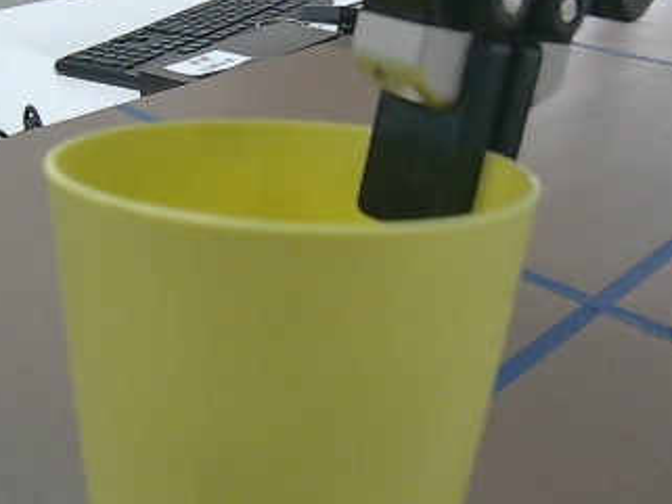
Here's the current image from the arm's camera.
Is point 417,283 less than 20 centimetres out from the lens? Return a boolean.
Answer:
True
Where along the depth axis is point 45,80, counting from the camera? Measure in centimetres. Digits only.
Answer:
103
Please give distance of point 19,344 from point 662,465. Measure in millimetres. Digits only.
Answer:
278
